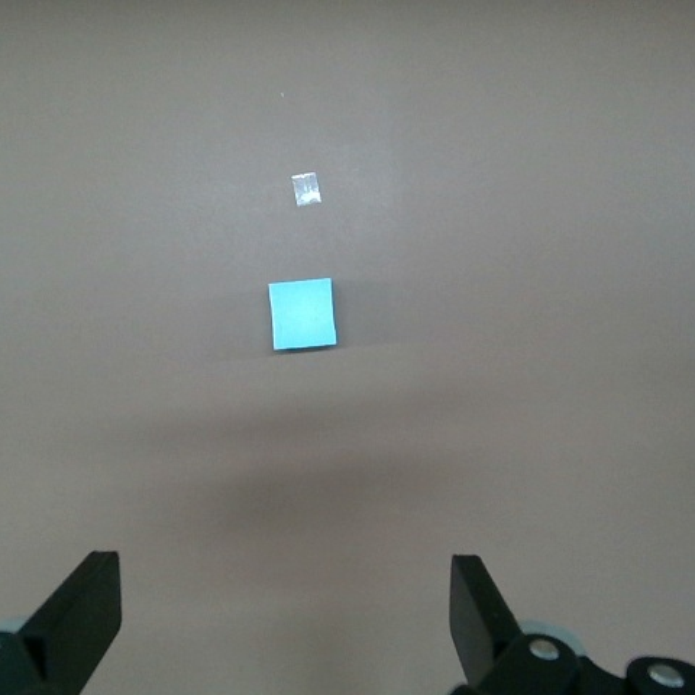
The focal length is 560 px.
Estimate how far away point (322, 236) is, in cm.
56.4
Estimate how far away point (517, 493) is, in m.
0.607
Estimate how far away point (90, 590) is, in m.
0.131
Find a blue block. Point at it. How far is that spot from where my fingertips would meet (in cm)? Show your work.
Where the fingertips would meet: pixel (287, 565), depth ≈ 16.4 cm
Blue block: pixel (300, 303), depth ≈ 56.0 cm
Ahead = object depth - fingertip depth = 56.0 - 16.4 = 39.6 cm
Right of the fingertips ≈ -1.2 cm
Down from the fingertips ≈ -11.2 cm
Straight-line distance = √(ahead² + right² + down²) = √(39.6² + (-1.2)² + (-11.2)²) = 41.2 cm
